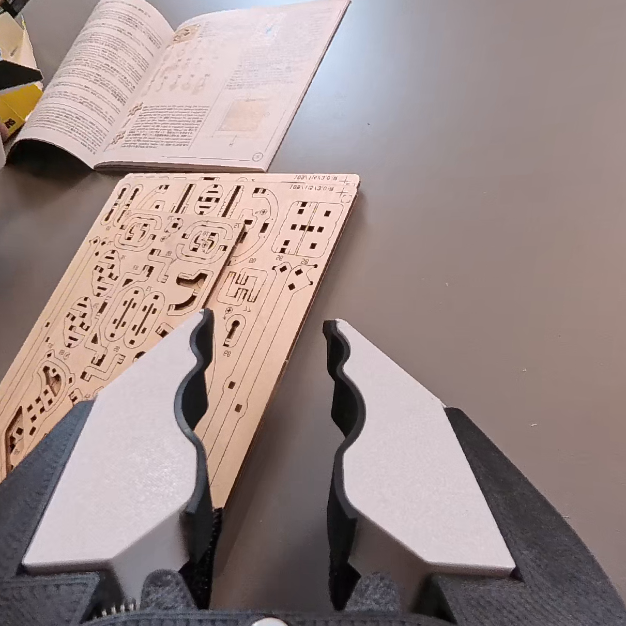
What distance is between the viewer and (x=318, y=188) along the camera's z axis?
0.212 meters

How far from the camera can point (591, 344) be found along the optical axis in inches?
5.86

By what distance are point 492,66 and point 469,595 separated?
23.7 cm

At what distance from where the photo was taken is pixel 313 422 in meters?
0.163

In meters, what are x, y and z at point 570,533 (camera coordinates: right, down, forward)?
(0.042, 0.037, 0.070)

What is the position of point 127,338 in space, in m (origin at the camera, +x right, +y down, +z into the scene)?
(-0.093, 0.014, 0.199)

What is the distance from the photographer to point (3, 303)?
268 millimetres

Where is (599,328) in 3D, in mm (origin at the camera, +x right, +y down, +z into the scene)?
(94, 7, 151)

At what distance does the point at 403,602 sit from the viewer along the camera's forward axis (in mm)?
64

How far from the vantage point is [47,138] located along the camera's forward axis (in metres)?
0.296

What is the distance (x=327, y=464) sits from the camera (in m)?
0.153

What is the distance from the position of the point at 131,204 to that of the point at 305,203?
0.120m

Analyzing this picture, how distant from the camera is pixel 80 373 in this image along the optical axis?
197 mm

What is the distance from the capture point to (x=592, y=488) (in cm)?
12.8
